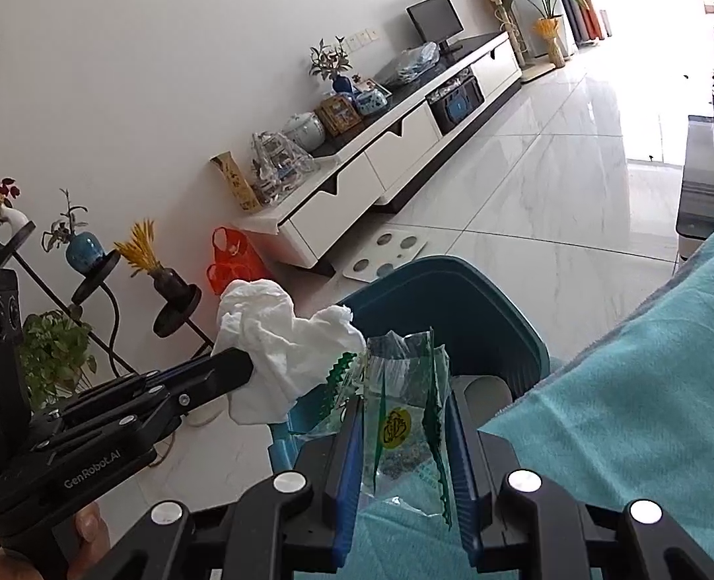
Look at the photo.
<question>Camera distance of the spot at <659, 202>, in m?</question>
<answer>about 1.081 m</answer>
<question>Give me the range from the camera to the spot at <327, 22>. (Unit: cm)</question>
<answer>about 172.7 cm</answer>
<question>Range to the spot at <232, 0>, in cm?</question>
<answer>about 141.5 cm</answer>
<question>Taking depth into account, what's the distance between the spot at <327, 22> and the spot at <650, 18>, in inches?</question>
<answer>about 104.3 in</answer>
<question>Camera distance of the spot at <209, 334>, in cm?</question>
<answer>about 163.8 cm</answer>
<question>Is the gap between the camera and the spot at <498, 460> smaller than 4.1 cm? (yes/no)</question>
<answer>no</answer>
